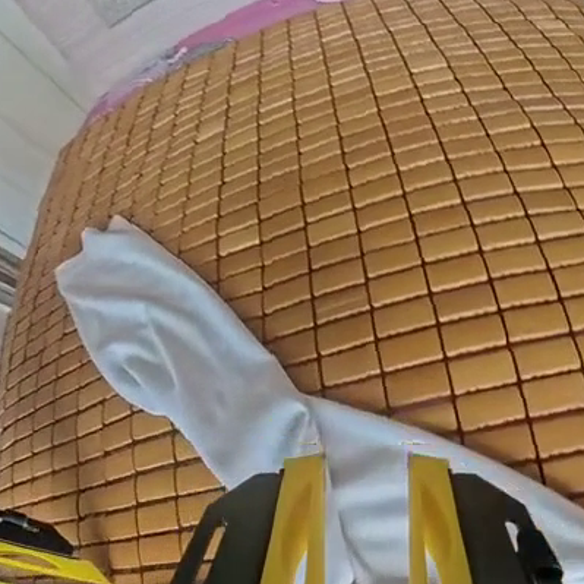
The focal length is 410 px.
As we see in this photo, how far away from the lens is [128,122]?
773 millimetres

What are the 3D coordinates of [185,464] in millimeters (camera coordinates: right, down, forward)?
(-101, 147, 346)

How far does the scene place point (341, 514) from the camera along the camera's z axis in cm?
25.4

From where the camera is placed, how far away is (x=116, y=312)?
0.47 meters

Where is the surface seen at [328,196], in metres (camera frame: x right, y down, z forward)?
(0.034, -0.098, 0.432)

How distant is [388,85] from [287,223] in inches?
9.23

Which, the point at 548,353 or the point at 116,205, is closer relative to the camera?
the point at 548,353

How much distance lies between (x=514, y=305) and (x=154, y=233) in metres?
0.42

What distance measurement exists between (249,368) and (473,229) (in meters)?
0.23

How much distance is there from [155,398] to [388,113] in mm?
394

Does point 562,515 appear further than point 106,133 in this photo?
No

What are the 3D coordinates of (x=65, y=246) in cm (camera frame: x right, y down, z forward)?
(-36.4, -9.7, 64.9)

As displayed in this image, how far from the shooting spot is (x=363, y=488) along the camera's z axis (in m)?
0.26

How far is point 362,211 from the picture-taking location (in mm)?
401

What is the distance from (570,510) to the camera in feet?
0.61

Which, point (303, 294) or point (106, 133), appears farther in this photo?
point (106, 133)

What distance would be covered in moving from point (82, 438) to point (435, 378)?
38.5cm

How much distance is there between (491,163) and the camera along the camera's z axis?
0.38 meters

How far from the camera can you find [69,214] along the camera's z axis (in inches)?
27.46

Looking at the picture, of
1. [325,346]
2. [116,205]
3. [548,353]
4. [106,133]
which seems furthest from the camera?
[106,133]

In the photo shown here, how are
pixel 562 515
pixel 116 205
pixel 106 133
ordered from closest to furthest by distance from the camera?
pixel 562 515 → pixel 116 205 → pixel 106 133

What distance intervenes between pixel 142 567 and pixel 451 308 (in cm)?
35.9

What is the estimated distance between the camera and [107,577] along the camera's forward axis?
1.065ft
